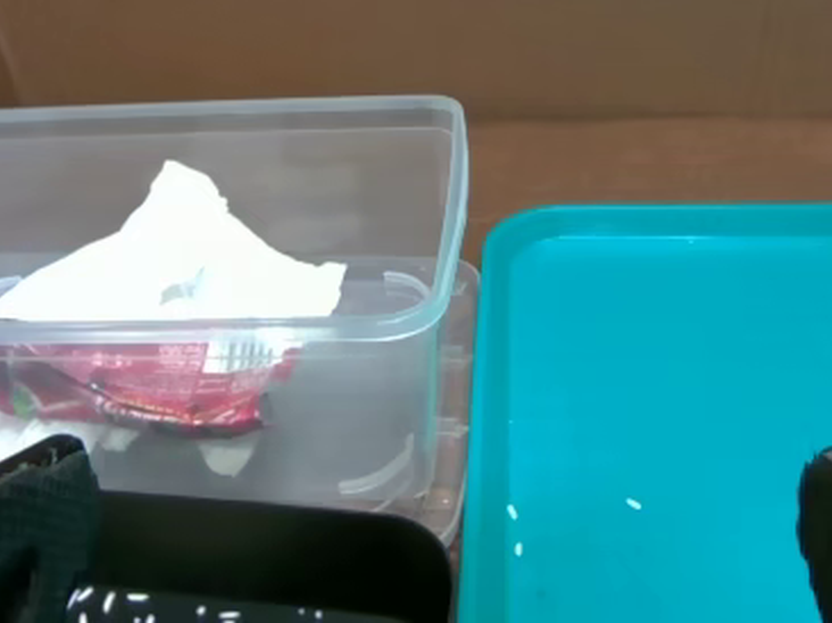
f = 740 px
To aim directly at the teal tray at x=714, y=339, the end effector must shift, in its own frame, down.
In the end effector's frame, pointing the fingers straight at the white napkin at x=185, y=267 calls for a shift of 130mm to the left and 107mm down.
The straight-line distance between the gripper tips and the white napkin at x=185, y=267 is 291mm.
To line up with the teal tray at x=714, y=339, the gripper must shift right.
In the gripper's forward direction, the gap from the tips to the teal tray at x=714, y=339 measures 227mm.
